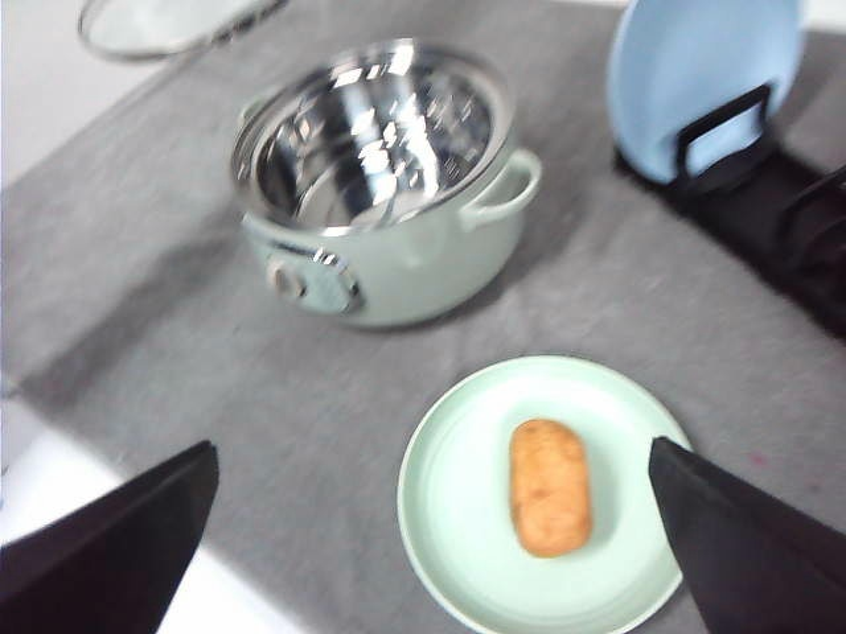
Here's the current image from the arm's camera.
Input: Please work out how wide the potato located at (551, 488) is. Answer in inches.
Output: 2.0 inches
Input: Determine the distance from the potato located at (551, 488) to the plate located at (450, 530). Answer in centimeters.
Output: 8.4 centimeters
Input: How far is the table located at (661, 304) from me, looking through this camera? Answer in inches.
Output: 19.8 inches
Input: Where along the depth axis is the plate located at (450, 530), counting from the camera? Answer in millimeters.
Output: 419 millimeters
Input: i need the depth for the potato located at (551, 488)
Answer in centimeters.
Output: 38.3 centimeters
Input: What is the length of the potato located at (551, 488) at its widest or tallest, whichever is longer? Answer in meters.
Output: 0.087 meters
